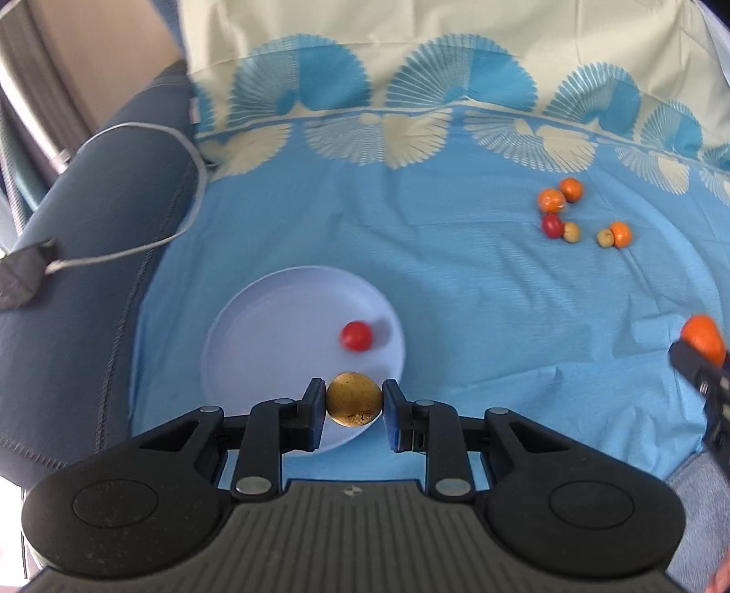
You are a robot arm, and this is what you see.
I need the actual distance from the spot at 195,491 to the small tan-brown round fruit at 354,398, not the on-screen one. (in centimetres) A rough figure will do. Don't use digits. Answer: Eight centimetres.
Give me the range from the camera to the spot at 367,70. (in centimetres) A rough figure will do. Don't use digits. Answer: Forty-eight centimetres.
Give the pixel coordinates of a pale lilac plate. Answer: 256,338
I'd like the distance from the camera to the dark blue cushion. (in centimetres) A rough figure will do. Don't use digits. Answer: Thirty centimetres.
